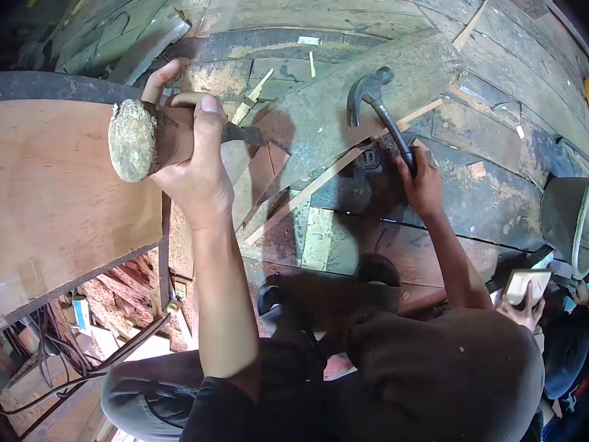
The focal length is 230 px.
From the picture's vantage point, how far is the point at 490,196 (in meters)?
0.391

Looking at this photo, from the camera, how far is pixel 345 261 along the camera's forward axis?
0.496 m

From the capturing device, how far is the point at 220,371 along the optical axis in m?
0.224

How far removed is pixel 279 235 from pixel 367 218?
0.195 meters

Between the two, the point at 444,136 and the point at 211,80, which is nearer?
the point at 444,136

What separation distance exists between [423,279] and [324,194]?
0.321m

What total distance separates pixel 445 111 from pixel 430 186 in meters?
0.205

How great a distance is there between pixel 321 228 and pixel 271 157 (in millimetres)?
193

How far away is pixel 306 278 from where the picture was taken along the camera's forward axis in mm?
518

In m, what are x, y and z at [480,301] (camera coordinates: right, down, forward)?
(0.298, 0.125, 0.252)

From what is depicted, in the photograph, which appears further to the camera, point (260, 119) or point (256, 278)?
point (256, 278)

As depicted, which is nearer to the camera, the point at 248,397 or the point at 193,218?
the point at 193,218

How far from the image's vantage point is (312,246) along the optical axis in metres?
0.497

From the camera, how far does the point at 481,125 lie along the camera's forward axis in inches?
14.00

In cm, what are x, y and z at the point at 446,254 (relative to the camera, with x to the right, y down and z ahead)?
(25.6, 5.5, 31.7)

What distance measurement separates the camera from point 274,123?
365 millimetres

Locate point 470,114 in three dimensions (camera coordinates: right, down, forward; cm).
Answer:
(40.5, -24.7, 35.7)

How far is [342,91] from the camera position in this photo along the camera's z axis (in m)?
0.335

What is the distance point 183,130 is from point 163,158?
2.4 cm

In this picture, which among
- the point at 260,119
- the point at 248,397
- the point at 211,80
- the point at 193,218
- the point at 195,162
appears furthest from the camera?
the point at 211,80

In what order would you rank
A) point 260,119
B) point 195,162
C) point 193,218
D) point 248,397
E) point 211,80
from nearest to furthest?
point 195,162, point 193,218, point 248,397, point 260,119, point 211,80

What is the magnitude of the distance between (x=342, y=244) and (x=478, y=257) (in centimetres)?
37.4

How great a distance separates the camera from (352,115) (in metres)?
0.305
